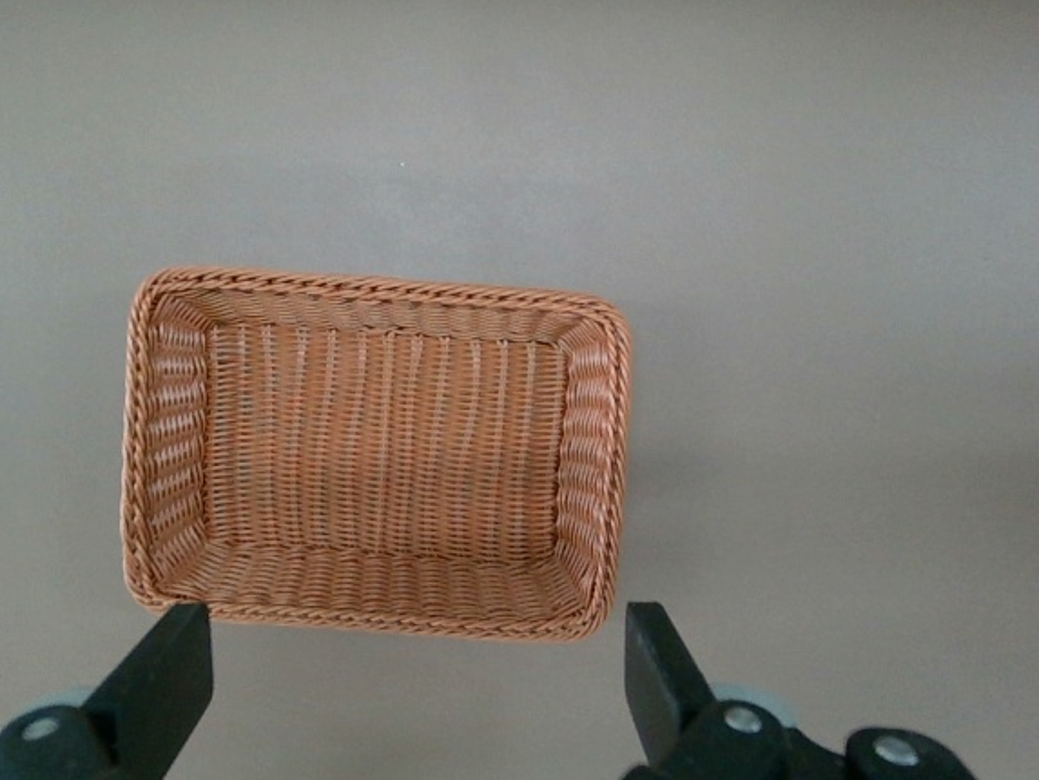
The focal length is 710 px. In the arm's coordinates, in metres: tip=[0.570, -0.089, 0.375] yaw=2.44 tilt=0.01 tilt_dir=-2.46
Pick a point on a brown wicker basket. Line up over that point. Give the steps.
Brown wicker basket: pixel (378, 287)
Where the gripper would land: (451, 396)
Offset right in the image ≈ -0.047 m
Offset up in the image ≈ 0.083 m
Image right, in the arm's axes = (cos(yaw), sin(yaw)) = (cos(2.44), sin(2.44)) = (-0.764, 0.645)
Image up, in the arm's axes = (-sin(yaw), cos(yaw)) = (-0.645, -0.764)
Move = offset right × image right + offset up × image up = -0.047 × (-0.764, 0.645) + 0.083 × (-0.645, -0.764) = (-0.018, -0.094) m
Goal = tip + move = (0.570, -0.089) + (-0.018, -0.094) = (0.552, -0.183) m
Distance to move = √((-0.018)² + (-0.094)²) = 0.096 m
Already lined up (within 0.02 m)? 0.096 ≥ 0.02, so no
